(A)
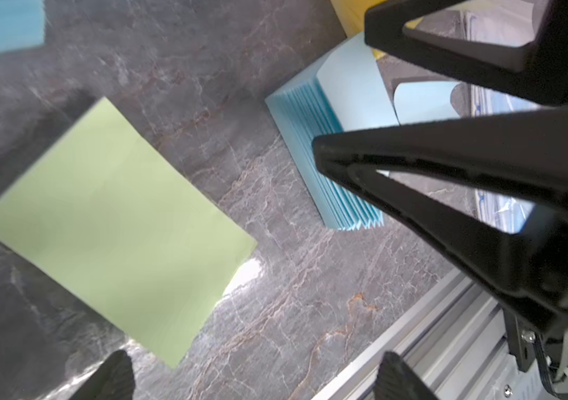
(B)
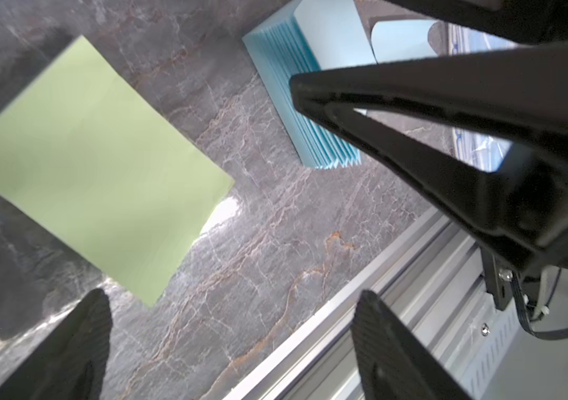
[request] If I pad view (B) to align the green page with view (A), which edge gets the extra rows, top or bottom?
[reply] top
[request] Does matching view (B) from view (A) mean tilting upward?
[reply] no
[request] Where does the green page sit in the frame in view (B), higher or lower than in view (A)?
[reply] higher
